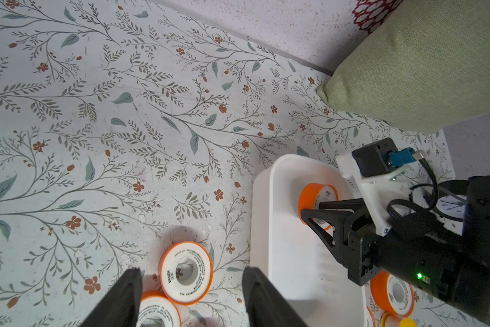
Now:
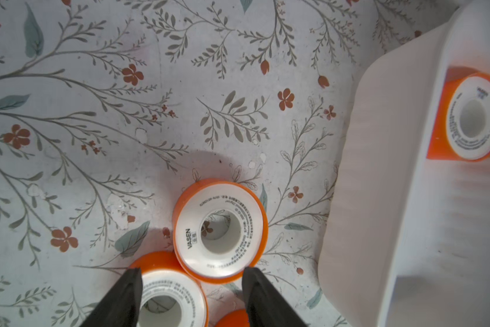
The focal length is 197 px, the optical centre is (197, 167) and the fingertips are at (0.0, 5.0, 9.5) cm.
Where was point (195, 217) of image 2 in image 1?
[172, 263]
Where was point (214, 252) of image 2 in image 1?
[183, 285]
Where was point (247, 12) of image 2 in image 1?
[195, 154]
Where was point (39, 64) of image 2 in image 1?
[91, 184]
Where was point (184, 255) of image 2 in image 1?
[166, 287]
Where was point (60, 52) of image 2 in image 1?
[102, 177]
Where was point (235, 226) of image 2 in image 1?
[195, 269]
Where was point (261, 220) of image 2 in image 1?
[209, 263]
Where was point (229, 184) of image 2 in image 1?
[190, 242]
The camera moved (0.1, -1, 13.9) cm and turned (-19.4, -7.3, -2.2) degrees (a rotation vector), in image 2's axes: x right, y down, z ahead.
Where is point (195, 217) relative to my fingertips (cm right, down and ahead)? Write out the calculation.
Same point in image 1: (172, 263)
Lens distortion: small, but non-square pixels can throw off triangulation
Depth by eye ≈ 13.6 cm
Right of the camera ≈ -0.2 cm
Down from the camera ≈ 3.3 cm
From the fingertips = (right, down, depth) - fingertips = (-0.2, 3.3, 13.6) - (0.0, 5.0, 9.5) = (-0.2, -1.7, 4.1) cm
Between the fingers? no
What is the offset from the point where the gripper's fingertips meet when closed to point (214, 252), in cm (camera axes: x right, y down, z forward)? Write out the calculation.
Same point in image 1: (183, 285)
Lens distortion: small, but non-square pixels can throw off triangulation
Depth by eye ≈ 14.8 cm
Right of the camera ≈ 1.3 cm
Down from the camera ≈ 6.0 cm
From the fingertips = (right, down, depth) - fingertips = (1.3, 6.0, 14.8) - (0.0, 5.0, 9.5) = (1.3, 1.0, 5.3) cm
Between the fingers? no
